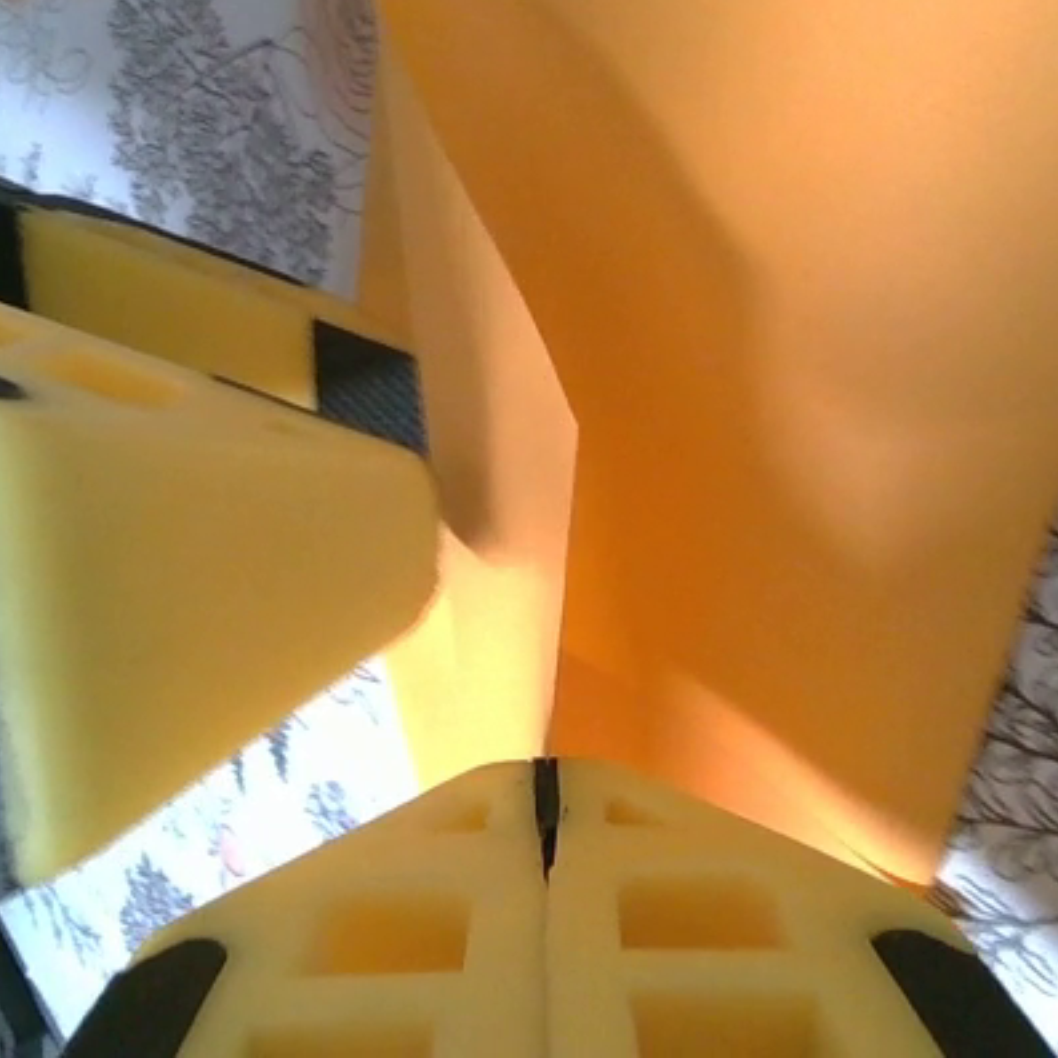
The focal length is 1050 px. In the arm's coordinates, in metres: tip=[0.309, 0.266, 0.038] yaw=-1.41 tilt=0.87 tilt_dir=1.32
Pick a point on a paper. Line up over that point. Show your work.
Paper: at (846, 259)
Where the gripper would land: (721, 728)
Error right in the image ~ 0.015 m
Error up in the image ~ 0.049 m
Image right, in the arm's axes = (cos(yaw), sin(yaw)) = (cos(-1.41), sin(-1.41)) = (0.160, -0.987)
Image up, in the arm's axes = (-sin(yaw), cos(yaw)) = (0.987, 0.160)
Move = error right * image right + error up * image up = 0.015 * (0.160, -0.987) + 0.049 * (0.987, 0.160) = (0.051, -0.007) m
Goal = tip + move = (0.309, 0.266) + (0.051, -0.007) = (0.360, 0.259) m
Length of the move = sqrt(0.051**2 + (-0.007)**2) = 0.051 m
Lined up already (within 0.02 m)? 0.051 >= 0.02, so no
